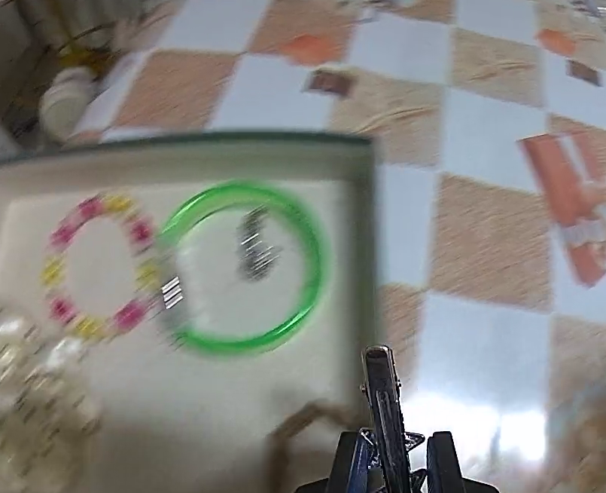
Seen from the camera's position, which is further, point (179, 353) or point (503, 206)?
point (503, 206)

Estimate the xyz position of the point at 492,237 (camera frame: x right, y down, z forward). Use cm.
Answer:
(9.3, -0.6, 21.6)

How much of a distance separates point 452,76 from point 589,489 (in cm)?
24.3

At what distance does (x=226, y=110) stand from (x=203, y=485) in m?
0.191

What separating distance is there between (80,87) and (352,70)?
0.675 metres

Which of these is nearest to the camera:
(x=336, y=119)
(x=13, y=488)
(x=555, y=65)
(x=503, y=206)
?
(x=13, y=488)

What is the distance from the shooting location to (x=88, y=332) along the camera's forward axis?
0.646 feet

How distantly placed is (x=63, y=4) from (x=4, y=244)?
957 millimetres

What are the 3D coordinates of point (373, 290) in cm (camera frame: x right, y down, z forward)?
(3.0, 1.9, 19.7)

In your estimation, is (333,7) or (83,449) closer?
(83,449)

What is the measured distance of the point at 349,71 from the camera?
0.872 feet

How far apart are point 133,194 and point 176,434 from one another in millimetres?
119

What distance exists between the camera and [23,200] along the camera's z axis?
0.234 meters

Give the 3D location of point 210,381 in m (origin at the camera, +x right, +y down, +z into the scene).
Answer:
(-0.040, 0.054, 0.186)

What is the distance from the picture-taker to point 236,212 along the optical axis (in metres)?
0.220

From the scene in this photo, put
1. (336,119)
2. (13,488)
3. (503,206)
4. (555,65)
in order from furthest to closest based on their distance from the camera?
1. (555,65)
2. (336,119)
3. (503,206)
4. (13,488)

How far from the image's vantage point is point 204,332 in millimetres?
196

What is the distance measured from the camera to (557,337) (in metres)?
0.192

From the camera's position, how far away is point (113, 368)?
0.625ft

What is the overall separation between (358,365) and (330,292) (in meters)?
0.035

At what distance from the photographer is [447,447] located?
0.324 feet

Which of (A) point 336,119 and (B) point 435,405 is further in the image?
(A) point 336,119

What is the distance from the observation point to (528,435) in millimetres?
174
